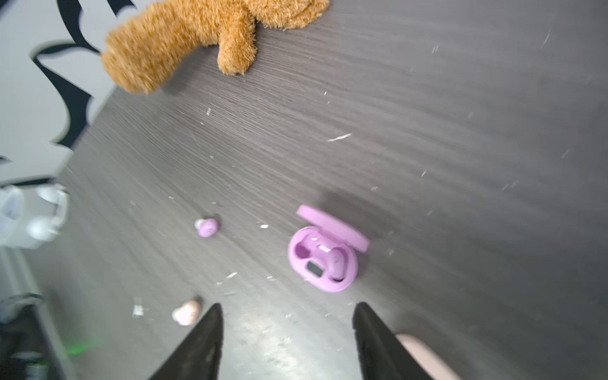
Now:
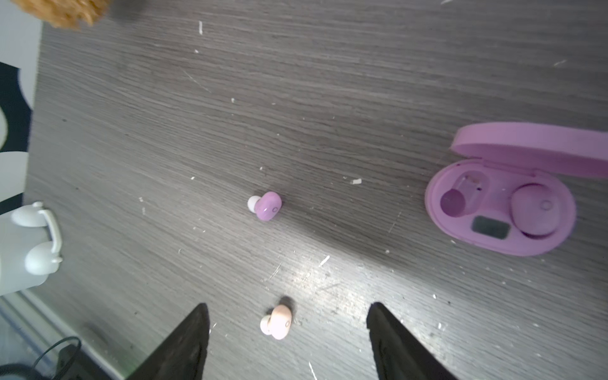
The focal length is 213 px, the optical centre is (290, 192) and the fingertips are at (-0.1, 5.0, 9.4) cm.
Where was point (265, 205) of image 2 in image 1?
[206, 226]
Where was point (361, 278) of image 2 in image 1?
[249, 293]
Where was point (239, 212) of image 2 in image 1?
[191, 228]
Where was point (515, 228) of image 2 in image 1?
[326, 272]
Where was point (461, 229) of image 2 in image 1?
[300, 267]
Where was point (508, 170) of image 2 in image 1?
[328, 237]
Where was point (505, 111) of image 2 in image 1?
[346, 206]
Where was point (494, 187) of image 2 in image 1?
[321, 246]
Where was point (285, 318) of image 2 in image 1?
[192, 309]
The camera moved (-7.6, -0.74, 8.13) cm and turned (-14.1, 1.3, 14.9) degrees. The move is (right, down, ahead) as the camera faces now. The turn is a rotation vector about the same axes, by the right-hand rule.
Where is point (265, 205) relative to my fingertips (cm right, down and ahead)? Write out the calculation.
Same point in image 1: (206, 226)
Lens distortion: small
With the camera's turn undone = (206, 226) rotated by (14.1, -1.3, -14.9) degrees = (207, 195)
Disparity in x = 207 - 265 = -58 px
Pixels from centre = 207 - 290 = -83 px
Depth = (focal length * move right - pixels from centre * move ahead) / disparity = (213 * (-7.6) - (-83) * 8.13) / (-58) = (-1618.8 - (-674.79)) / (-58) = -944.01 / (-58) = 16.3 cm
Right of the camera = (x - centre x) * depth / focal length = (265 - 290) * 16.3 / 213 = -1.9 cm
Down from the camera = (y - centre y) * depth / focal length = (205 - 192) * 16.3 / 213 = 1.0 cm
From the fingertips = (right, down, depth) - fingertips = (-1.9, 1.0, 16.3) - (-0.1, 5.0, 9.4) = (-1.8, -4.0, 6.9) cm
Is that point where the fingertips would close? no
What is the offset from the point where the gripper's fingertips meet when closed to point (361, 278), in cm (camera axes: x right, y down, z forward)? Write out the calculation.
Same point in image 1: (249, 293)
Lens distortion: small
With the camera's turn undone = (249, 293) rotated by (14.1, -1.3, -14.9) degrees = (266, 242)
Disparity in x = 266 - 361 = -95 px
Pixels from centre = 266 - 290 = -24 px
Depth = (focal length * move right - pixels from centre * move ahead) / disparity = (213 * (-7.6) - (-24) * 8.13) / (-95) = (-1618.8 - (-195.12)) / (-95) = -1423.68 / (-95) = 15.0 cm
Right of the camera: about 4.9 cm
Down from the camera: about 5.7 cm
From the fingertips = (right, down, depth) - fingertips = (4.9, 5.7, 15.0) - (-0.1, 5.0, 9.4) = (5.0, 0.7, 5.6) cm
Is that point where the fingertips would close? no
